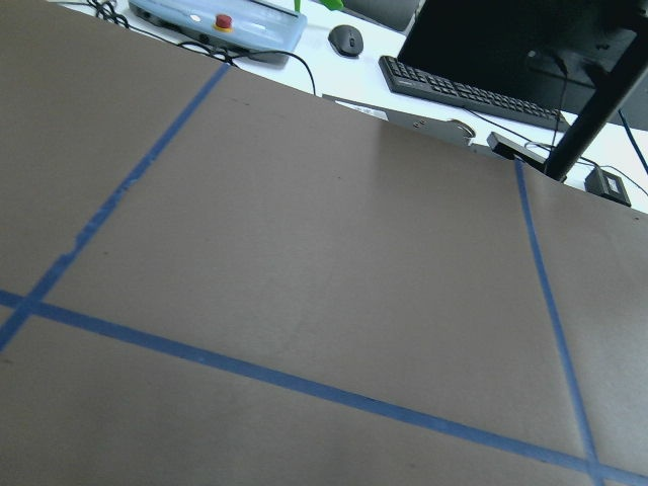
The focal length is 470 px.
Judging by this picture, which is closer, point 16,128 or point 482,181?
point 16,128

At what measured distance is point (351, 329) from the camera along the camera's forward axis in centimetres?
35.6

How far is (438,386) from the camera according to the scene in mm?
344

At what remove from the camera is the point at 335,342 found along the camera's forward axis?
1.123 ft

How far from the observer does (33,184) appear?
0.361 metres

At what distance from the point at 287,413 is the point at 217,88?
0.389m

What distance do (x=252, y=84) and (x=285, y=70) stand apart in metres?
0.296

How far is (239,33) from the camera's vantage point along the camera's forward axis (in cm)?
82.2

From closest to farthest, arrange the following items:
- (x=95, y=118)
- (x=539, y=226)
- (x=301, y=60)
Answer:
(x=95, y=118) → (x=539, y=226) → (x=301, y=60)

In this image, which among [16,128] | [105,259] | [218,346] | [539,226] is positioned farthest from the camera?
[539,226]

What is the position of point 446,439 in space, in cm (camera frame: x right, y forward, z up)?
(8.1, 31.5, -13.4)

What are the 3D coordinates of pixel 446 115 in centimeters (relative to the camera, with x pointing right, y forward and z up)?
(23.6, 91.7, 24.6)

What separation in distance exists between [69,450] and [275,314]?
0.493 ft

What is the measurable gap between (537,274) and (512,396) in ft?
0.528

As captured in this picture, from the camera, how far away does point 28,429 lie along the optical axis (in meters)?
0.246

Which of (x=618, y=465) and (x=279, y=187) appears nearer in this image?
(x=618, y=465)

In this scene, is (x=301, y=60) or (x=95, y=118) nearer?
(x=95, y=118)

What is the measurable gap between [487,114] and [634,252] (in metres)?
0.510

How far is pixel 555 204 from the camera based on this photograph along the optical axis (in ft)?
1.933

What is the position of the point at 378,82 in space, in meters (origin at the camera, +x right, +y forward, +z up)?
(0.105, 0.931, 0.316)

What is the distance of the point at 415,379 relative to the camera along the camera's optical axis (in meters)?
0.342

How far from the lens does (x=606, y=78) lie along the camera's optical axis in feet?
2.066

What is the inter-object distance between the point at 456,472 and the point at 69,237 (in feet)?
1.019
